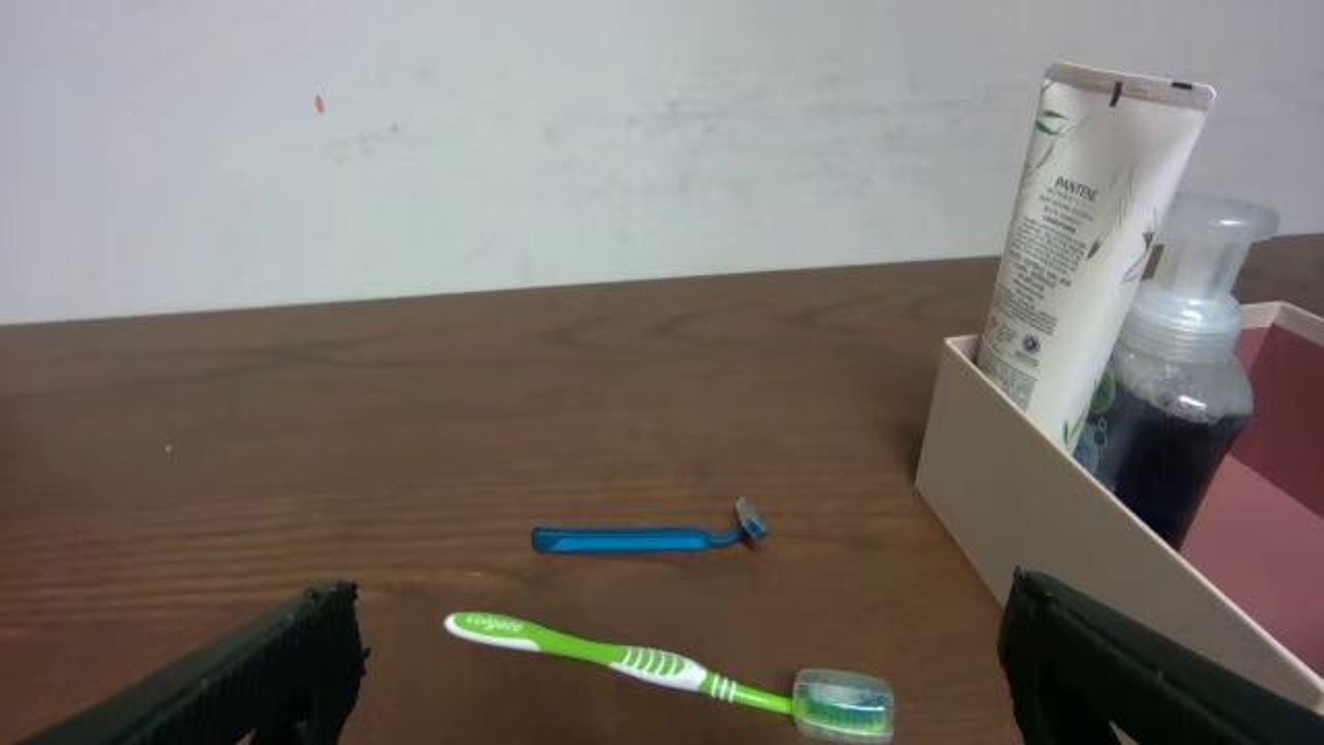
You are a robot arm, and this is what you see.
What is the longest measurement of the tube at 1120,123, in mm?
127
